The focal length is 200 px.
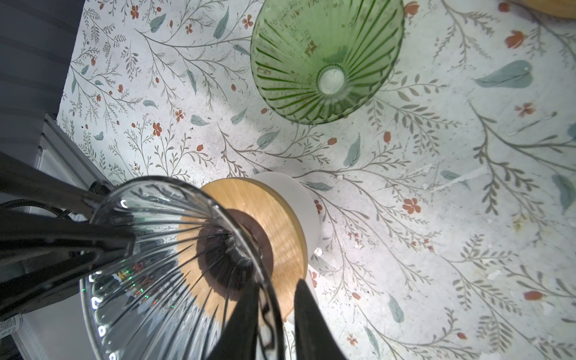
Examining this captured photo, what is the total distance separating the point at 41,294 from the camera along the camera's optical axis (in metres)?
0.089

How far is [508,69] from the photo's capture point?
6.06 inches

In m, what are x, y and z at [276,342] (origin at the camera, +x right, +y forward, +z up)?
(0.000, 0.074, -0.057)

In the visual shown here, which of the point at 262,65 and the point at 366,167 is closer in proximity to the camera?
the point at 262,65

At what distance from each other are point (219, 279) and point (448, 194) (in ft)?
0.644

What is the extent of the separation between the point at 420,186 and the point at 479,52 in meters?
0.107

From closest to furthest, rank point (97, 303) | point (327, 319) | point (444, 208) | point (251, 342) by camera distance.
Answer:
point (251, 342) < point (97, 303) < point (444, 208) < point (327, 319)

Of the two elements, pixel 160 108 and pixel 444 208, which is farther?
pixel 160 108

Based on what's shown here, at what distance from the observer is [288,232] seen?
125mm

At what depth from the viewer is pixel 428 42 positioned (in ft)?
0.560

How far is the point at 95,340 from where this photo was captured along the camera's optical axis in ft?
0.373

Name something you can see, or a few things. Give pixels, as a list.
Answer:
- green glass dripper (327, 59)

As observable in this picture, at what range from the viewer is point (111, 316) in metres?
0.115

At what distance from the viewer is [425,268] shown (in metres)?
0.182

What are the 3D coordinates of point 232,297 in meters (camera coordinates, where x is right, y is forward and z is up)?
(-0.031, 0.137, -0.078)

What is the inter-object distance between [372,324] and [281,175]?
16.7 cm

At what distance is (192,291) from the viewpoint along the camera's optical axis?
0.138 meters

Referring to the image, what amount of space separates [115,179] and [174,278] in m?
0.288
